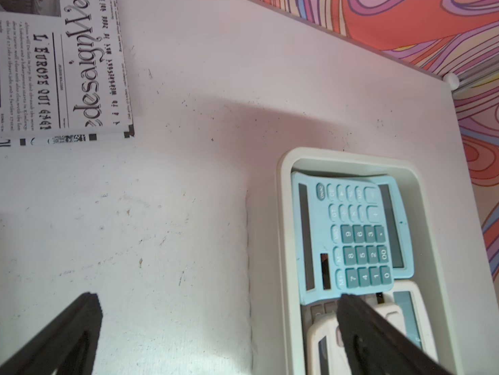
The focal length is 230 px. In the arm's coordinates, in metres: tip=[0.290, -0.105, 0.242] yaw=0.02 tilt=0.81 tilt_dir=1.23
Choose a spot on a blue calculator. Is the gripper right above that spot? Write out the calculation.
Blue calculator: pixel (352, 234)
Where the gripper would land: (171, 267)
Error right in the picture ≈ 0.181 m
Error up in the picture ≈ 0.035 m
Picture right, in the arm's axes = (cos(yaw), sin(yaw)) = (cos(0.02), sin(0.02)) = (1.000, 0.020)
Picture up, in the arm's axes = (-sin(yaw), cos(yaw)) = (-0.020, 1.000)
Move = error right × picture right + error up × picture up = 0.181 × (1.000, 0.020) + 0.035 × (-0.020, 1.000) = (0.180, 0.039) m
Target = tip + move = (0.290, -0.105) + (0.180, 0.039) = (0.470, -0.066) m
Distance to move = √(0.180² + 0.039²) = 0.184 m
Lined up (within 0.02 m)? 0.184 ≥ 0.02, so no
